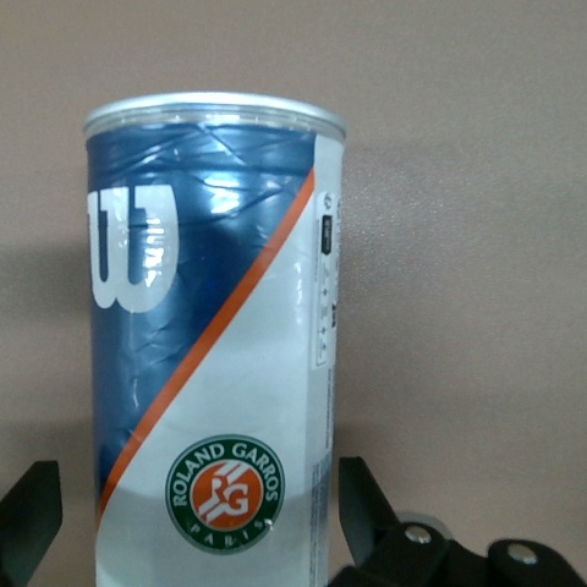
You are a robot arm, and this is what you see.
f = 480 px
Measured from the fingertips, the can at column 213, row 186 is 10.1 centimetres away.
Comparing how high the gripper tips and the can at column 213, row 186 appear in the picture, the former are lower.
